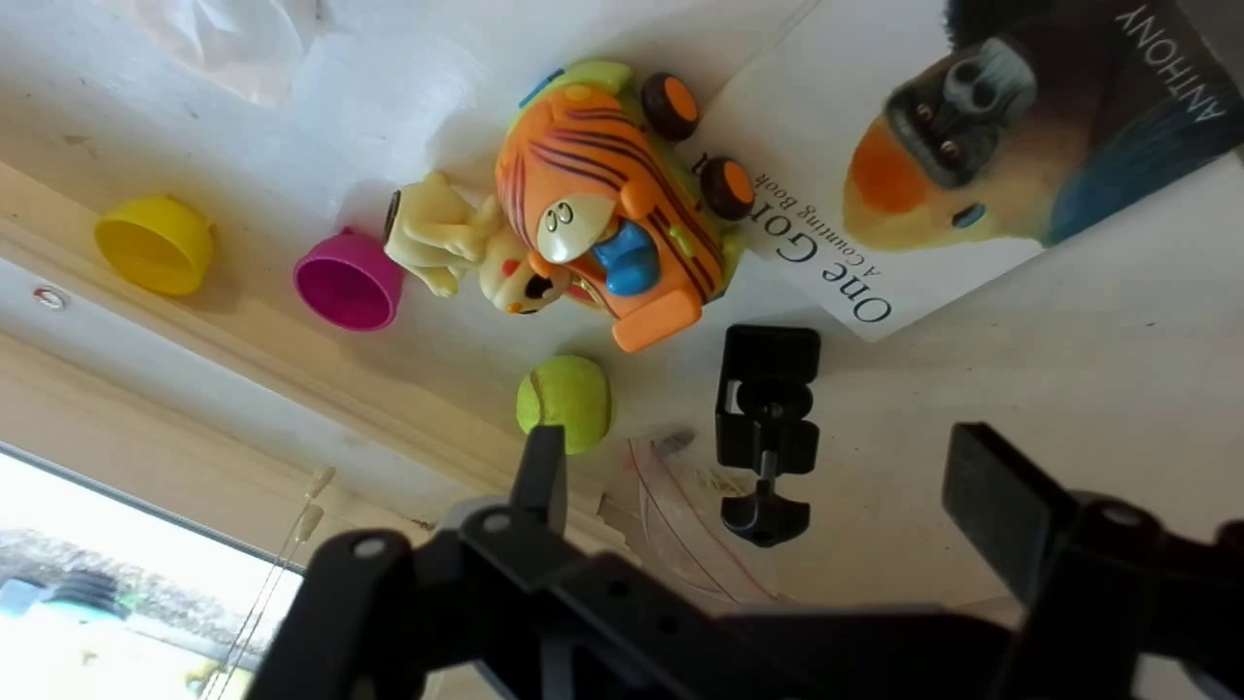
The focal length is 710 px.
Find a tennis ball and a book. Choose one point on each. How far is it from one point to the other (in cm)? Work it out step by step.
Tennis ball: at (569, 403), depth ≈ 41.9 cm
Book: at (971, 174), depth ≈ 30.3 cm
Difference across the image ≈ 20.9 cm
Depth difference = 41.9 − 30.3 = 11.6 cm
Distance = √(difference across the image² + depth difference²) = √(20.9² + 11.6²) = 23.9 cm
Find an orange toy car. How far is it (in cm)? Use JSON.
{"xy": [602, 186], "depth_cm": 28.2}
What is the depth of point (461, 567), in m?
0.111
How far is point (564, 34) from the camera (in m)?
0.301
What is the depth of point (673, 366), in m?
0.452
